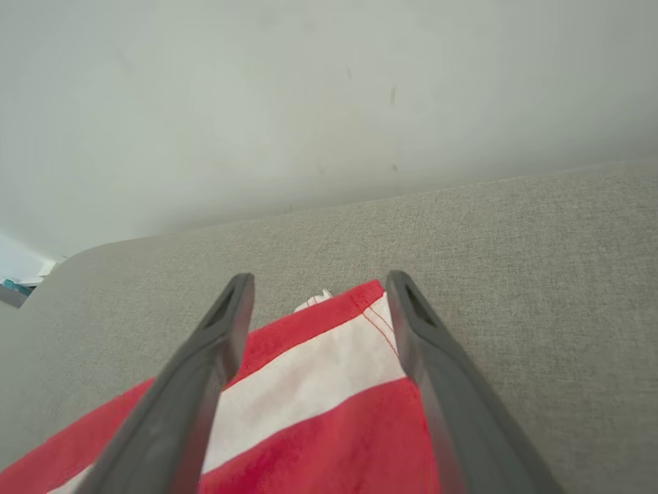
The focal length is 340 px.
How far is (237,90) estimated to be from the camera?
37.7 cm

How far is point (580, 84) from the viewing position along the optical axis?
0.291m

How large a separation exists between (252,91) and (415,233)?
26.7 cm

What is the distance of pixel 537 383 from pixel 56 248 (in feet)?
3.400

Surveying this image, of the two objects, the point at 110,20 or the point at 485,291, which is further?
the point at 110,20

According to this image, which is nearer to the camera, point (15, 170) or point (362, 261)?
point (362, 261)

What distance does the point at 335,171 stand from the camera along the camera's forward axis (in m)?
0.430

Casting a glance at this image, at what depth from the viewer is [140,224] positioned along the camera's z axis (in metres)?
0.638

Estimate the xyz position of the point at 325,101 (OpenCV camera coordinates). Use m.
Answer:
(-0.004, -0.152, 0.363)

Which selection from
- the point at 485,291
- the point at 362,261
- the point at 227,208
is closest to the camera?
the point at 485,291

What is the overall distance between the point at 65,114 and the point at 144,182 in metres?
0.129

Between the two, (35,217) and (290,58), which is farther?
(35,217)

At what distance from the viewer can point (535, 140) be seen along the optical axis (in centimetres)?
33.8

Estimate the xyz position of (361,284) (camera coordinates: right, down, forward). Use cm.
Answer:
(1.9, 2.2, 20.2)

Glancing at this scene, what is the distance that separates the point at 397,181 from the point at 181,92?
0.891ft

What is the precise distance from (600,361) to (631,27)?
28.1 centimetres

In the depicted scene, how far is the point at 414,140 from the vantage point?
1.225 feet

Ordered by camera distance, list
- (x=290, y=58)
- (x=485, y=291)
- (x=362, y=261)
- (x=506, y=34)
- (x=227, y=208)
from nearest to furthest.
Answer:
(x=485, y=291) → (x=362, y=261) → (x=506, y=34) → (x=290, y=58) → (x=227, y=208)

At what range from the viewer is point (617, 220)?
15.1 cm

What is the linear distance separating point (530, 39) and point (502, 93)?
46 mm

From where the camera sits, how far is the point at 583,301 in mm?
134

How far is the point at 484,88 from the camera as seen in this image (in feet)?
1.032

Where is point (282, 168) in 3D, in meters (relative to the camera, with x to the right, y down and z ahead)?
(-0.062, -0.102, 0.448)
